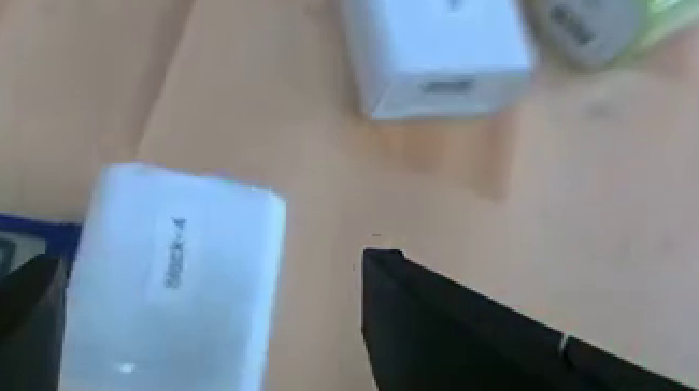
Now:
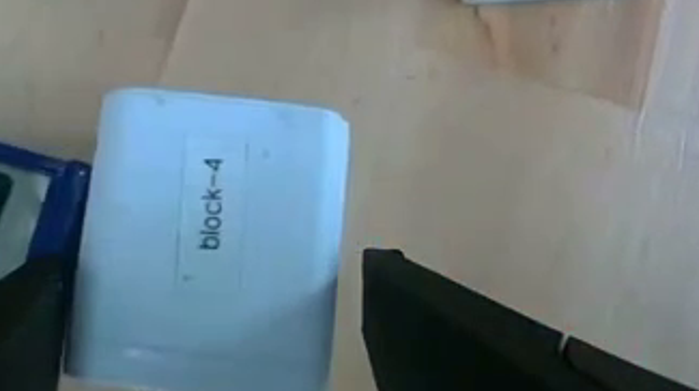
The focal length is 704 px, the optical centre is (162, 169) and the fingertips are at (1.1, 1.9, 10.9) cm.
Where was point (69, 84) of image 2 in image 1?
[57, 174]
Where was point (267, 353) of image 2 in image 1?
[216, 370]
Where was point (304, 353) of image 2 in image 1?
[245, 375]
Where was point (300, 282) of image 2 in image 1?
[242, 318]
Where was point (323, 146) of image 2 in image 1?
[266, 216]
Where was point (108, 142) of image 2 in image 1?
[99, 204]
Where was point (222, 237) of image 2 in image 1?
[183, 279]
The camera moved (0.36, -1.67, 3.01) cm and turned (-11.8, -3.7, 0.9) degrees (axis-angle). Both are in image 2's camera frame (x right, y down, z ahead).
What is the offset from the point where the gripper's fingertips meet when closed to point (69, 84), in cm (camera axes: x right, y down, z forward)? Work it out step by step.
Match in image 1: (57, 174)
Lens distortion: small
Without the rotation = (57, 174) rotated by (11.8, 3.7, -0.9) degrees = (101, 29)
Disparity in y = 29 - 84 = -55 px
Pixels from centre = 29 - 169 = -140 px
Depth = (focal length * move down - pixels from centre * move ahead) / disparity = (704 * (-1.67) - (-140) * 3.01) / (-55) = (-1175.68 - (-421.4)) / (-55) = -754.28 / (-55) = 13.7 cm
Right of the camera = (x - centre x) * depth / focal length = (69 - 162) * 13.7 / 704 = -1.8 cm
Down from the camera = (y - centre y) * depth / focal length = (84 - 169) * 13.7 / 704 = -1.7 cm
Offset = (right, down, depth) - fingertips = (-1.8, -1.7, 13.7) - (1.1, 1.9, 10.9) = (-2.9, -3.6, 2.8) cm
If I closed now, would that point be between the fingertips? no
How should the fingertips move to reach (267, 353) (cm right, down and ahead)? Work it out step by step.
Match in image 1: (216, 370)
Lens distortion: small
Without the rotation = (216, 370) rotated by (11.8, 3.7, -0.9) degrees = (261, 220)
Disparity in y = 220 - 353 = -133 px
Pixels from centre = 220 - 169 = 51 px
Depth = (focal length * move down - pixels from centre * move ahead) / disparity = (704 * (-1.67) - 51 * 3.01) / (-133) = (-1175.68 - 153.51) / (-133) = -1329.19 / (-133) = 10.0 cm
Right of the camera = (x - centre x) * depth / focal length = (267 - 162) * 10.0 / 704 = 1.5 cm
Down from the camera = (y - centre y) * depth / focal length = (353 - 169) * 10.0 / 704 = 2.6 cm
Offset = (right, down, depth) - fingertips = (1.5, 2.6, 10.0) - (1.1, 1.9, 10.9) = (0.4, 0.7, -0.9) cm
If I closed now, would that point be between the fingertips? yes
